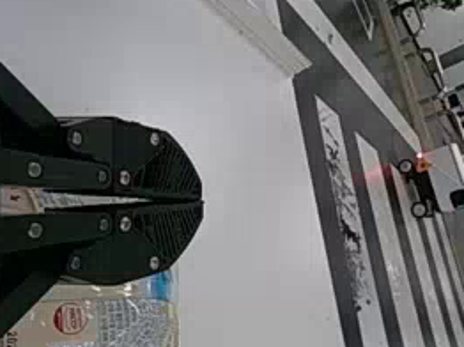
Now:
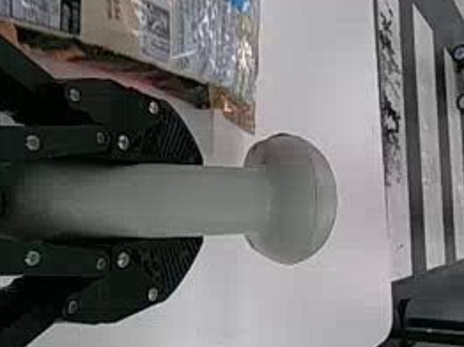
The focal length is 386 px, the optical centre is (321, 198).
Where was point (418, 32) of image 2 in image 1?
[364, 155]
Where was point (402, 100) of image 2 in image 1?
[360, 220]
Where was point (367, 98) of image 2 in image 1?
[320, 286]
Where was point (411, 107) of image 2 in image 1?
[369, 225]
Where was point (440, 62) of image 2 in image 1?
[388, 177]
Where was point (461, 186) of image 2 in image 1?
[432, 292]
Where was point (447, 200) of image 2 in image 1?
[421, 311]
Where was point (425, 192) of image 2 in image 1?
[398, 307]
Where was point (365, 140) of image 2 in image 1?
[324, 336]
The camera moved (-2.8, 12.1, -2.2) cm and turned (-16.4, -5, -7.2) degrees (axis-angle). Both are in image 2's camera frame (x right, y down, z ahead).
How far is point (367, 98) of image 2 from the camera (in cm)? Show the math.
Match in image 1: (320, 286)
Lens distortion: small
With the camera's turn undone = (320, 286) rotated by (16.4, 5, 7.2) degrees = (350, 176)
Disparity in y = 176 - 98 = 78 px
Pixels from centre = 176 - 198 = -22 px
Depth = (focal length * move down - pixels from centre * move ahead) / disparity = (386 * 12.1 - (-22) * (-2.2)) / 78 = (4670.6 - 48.4) / 78 = 4622.2 / 78 = 59.3 cm
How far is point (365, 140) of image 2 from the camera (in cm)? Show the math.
Match in image 1: (324, 336)
Lens distortion: small
With the camera's turn undone = (324, 336) rotated by (16.4, 5, 7.2) degrees = (347, 222)
Disparity in y = 222 - 140 = 82 px
Pixels from centre = 222 - 198 = 24 px
Depth = (focal length * move down - pixels from centre * move ahead) / disparity = (386 * 12.1 - 24 * (-2.2)) / 82 = (4670.6 - (-52.8)) / 82 = 4723.4 / 82 = 57.6 cm
